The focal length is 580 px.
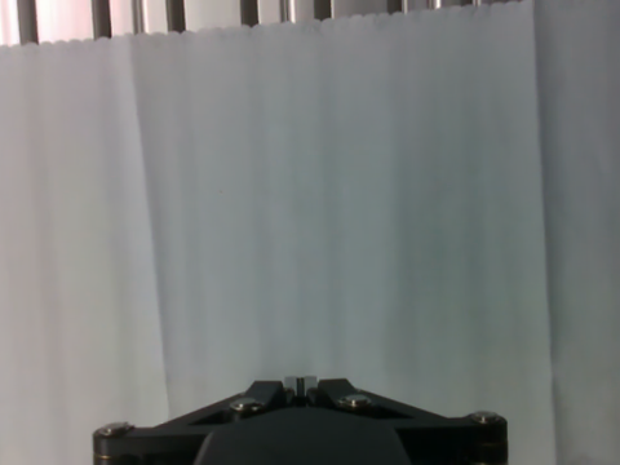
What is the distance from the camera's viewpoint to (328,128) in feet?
1.061

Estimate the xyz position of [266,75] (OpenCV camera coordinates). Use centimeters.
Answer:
(-2.4, -8.6, 32.0)

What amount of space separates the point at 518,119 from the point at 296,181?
0.421ft

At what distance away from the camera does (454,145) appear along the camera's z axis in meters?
0.325

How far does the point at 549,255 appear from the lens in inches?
13.02

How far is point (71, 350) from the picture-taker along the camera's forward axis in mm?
329

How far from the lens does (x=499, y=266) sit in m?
0.331

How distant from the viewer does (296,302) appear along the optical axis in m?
0.330

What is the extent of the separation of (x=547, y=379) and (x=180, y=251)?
22.1cm

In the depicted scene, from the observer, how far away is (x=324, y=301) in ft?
1.084

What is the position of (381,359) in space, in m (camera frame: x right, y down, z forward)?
(0.041, 0.073, 0.333)

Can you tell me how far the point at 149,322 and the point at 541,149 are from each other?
0.240 m

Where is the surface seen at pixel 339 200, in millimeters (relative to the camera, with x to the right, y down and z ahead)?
(16, -18, 326)

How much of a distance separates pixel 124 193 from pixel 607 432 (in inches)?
12.07

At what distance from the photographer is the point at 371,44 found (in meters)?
0.320

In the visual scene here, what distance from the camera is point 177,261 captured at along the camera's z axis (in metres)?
0.327

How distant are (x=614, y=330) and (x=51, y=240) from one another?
1.053 feet

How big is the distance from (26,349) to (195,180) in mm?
134
